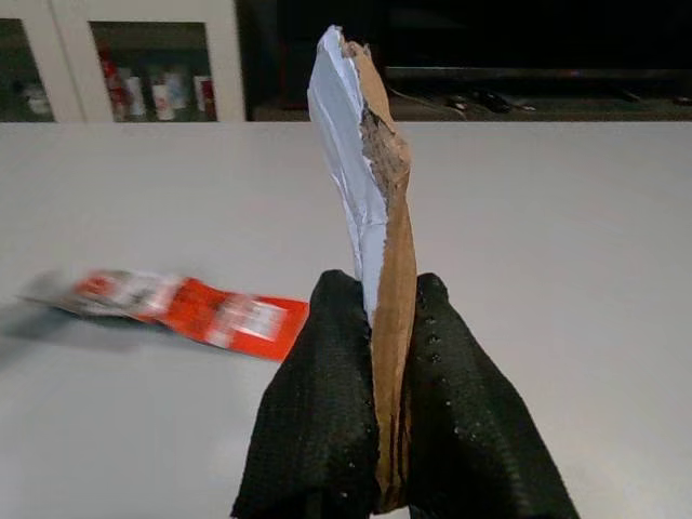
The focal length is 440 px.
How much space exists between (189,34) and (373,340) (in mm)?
1025

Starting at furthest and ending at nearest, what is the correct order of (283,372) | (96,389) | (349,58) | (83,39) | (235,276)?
(83,39), (235,276), (96,389), (349,58), (283,372)

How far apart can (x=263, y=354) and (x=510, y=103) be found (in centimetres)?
111.6

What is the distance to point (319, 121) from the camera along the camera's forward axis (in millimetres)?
120

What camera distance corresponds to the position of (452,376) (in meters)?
0.06

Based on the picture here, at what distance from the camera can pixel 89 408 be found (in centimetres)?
20.3

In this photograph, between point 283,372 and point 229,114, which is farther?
point 229,114

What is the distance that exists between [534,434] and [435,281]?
0.106ft

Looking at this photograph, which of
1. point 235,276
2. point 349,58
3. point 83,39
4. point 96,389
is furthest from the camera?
point 83,39

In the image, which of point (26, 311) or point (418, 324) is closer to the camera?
point (418, 324)

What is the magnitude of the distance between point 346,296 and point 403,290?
0.01 metres

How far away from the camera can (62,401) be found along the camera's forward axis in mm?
206

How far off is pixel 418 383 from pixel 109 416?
188mm

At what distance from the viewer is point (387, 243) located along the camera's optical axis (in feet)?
0.23

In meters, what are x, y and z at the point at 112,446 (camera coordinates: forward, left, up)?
(0.187, 0.099, -0.081)

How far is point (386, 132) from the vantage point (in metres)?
0.08

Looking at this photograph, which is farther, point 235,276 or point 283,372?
point 235,276

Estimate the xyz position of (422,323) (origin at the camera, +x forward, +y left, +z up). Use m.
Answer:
(0.071, -0.013, -0.011)

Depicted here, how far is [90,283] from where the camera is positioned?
0.28 metres

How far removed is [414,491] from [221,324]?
0.20 m

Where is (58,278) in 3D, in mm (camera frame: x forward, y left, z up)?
(279, 182, -14)

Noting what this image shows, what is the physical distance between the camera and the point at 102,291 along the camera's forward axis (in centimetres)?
27.1

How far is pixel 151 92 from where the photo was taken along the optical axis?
97.6 centimetres
